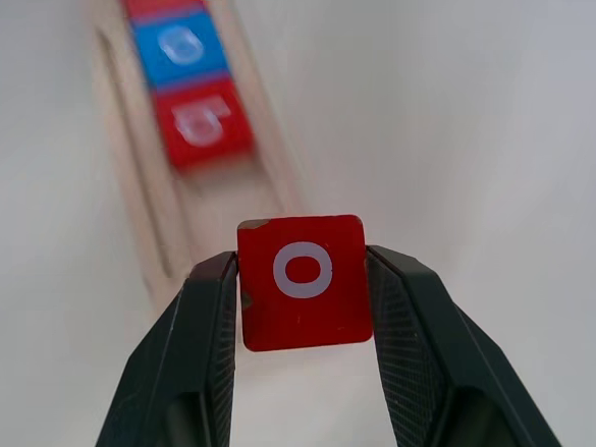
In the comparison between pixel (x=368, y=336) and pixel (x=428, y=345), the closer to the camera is pixel (x=428, y=345).
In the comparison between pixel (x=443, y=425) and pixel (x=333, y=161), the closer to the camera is pixel (x=443, y=425).
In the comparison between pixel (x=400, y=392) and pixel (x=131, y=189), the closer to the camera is pixel (x=400, y=392).
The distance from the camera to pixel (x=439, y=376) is 6.0 centimeters.
